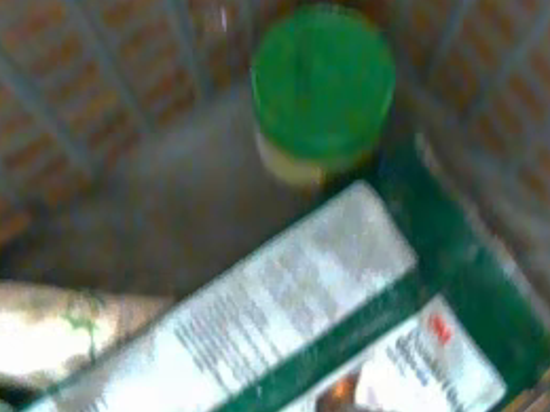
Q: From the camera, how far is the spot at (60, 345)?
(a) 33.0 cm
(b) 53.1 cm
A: (a)
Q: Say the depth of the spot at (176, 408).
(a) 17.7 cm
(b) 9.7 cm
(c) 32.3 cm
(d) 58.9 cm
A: (c)
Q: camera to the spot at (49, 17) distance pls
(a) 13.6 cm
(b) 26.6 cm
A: (b)
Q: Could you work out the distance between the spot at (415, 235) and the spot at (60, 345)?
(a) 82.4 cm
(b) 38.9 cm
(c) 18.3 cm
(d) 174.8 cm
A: (c)
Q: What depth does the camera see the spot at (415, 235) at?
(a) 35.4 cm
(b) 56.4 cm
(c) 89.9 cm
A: (a)
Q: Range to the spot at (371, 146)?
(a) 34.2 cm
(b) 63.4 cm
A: (a)
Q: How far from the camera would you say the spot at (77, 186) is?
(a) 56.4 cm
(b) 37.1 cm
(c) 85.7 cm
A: (b)
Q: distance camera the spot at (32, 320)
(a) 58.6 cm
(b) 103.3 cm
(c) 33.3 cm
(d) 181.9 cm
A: (c)
